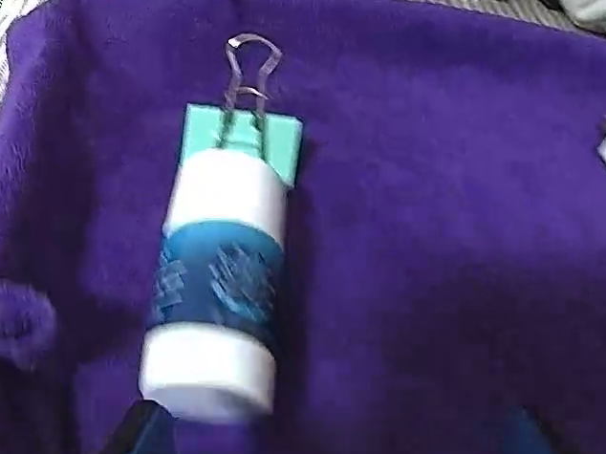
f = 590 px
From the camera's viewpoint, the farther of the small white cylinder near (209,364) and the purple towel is the purple towel.
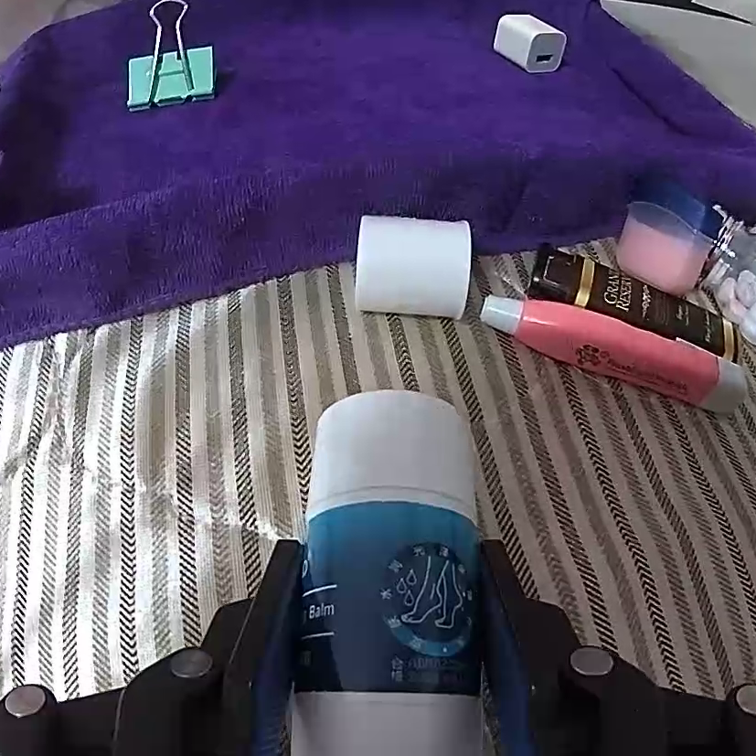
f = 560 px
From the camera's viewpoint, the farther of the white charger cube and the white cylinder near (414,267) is the white charger cube.
